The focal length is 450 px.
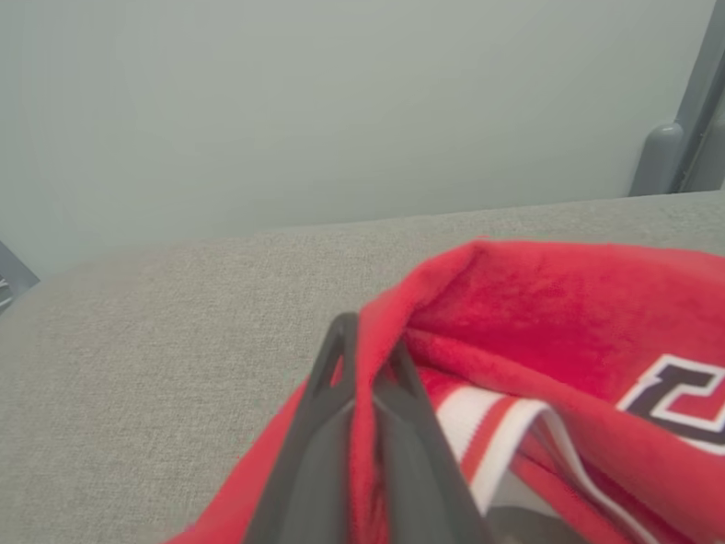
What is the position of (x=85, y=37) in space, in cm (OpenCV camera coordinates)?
(-27.8, -23.5, 44.9)

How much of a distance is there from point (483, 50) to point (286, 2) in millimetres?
197

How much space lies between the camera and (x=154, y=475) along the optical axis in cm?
20.0

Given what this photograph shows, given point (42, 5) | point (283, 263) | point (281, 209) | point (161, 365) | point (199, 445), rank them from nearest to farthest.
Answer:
point (199, 445)
point (161, 365)
point (283, 263)
point (42, 5)
point (281, 209)

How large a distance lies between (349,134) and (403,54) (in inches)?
4.32

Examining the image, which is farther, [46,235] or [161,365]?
[46,235]

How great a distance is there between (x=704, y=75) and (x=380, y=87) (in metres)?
0.344

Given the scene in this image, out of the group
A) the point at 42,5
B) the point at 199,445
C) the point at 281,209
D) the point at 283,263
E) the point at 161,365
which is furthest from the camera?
the point at 281,209

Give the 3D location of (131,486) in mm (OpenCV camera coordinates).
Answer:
(-100, 93, 198)

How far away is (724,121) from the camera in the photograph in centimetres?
50.4

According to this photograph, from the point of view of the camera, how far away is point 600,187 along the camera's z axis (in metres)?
0.576

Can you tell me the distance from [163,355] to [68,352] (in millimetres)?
67

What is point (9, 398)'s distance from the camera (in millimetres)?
254

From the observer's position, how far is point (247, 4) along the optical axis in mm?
425

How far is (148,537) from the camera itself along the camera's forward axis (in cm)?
18.2

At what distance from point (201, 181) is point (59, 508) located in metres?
0.449

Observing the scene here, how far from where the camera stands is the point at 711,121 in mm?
510

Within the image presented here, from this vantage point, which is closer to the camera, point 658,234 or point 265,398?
point 265,398

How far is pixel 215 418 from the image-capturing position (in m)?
0.214

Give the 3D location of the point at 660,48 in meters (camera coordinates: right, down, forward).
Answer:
(0.300, -0.225, 0.444)

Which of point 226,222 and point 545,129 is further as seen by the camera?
point 226,222

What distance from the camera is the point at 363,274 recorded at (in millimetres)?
268

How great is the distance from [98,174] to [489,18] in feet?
1.624
